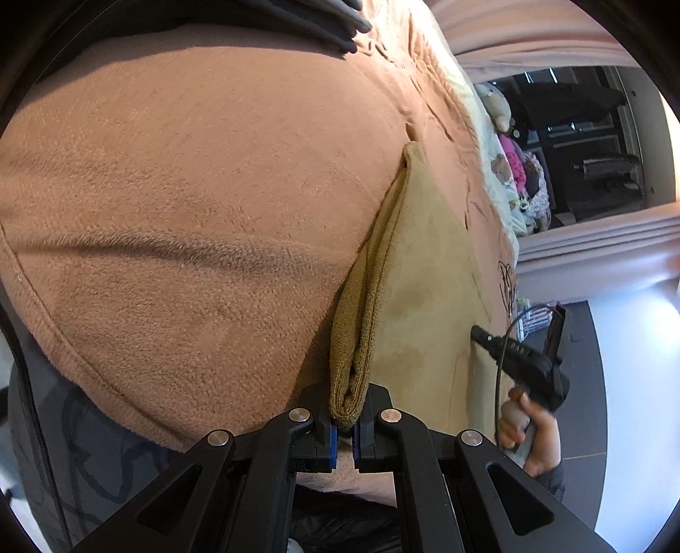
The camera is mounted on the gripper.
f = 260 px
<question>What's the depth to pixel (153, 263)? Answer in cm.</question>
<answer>About 7.2 cm.</answer>
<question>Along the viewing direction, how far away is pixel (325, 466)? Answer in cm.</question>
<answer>That's 6.7 cm.</answer>
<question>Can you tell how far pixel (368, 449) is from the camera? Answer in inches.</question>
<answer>The camera is 2.7 in from pixel (368, 449).</answer>
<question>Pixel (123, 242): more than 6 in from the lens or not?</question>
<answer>No</answer>
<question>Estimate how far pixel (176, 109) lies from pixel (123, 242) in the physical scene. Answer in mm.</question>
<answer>Just about 67 mm.</answer>
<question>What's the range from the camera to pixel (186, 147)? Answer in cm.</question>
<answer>Depth: 8.2 cm.</answer>
